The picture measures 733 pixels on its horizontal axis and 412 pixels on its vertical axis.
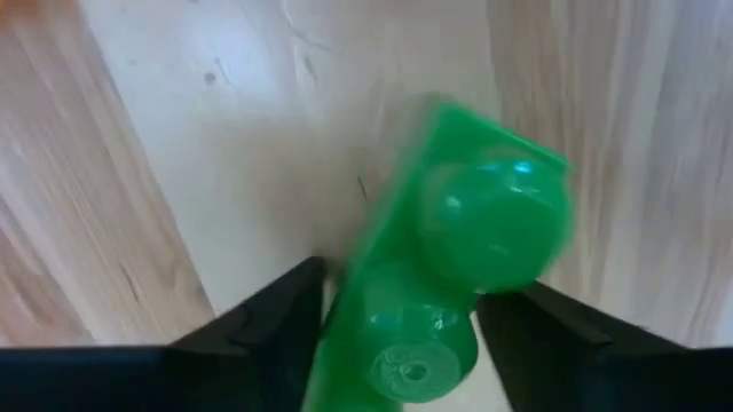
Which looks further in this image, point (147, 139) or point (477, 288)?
point (147, 139)

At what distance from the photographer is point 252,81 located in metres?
0.089

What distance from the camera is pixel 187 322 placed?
11.7 centimetres

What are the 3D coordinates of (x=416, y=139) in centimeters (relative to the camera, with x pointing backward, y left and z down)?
(-9.2, -1.2, -1.7)

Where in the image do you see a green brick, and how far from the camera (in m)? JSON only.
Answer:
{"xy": [459, 285], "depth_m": 0.074}

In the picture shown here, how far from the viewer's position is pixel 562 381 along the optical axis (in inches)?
2.55

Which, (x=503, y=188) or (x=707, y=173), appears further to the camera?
(x=707, y=173)

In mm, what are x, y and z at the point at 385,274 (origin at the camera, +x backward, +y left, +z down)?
(-82, -4, 14)

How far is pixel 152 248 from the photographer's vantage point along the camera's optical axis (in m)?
0.107

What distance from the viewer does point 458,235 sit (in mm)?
66

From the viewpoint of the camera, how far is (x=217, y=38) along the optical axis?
85 millimetres

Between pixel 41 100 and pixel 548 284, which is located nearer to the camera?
pixel 41 100

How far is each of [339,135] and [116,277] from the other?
0.081 meters

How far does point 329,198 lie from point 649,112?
0.276 feet

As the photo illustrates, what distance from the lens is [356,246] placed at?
0.106m

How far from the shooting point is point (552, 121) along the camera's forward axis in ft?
0.304

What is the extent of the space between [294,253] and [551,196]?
0.230ft

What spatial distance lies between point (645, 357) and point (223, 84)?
0.316ft
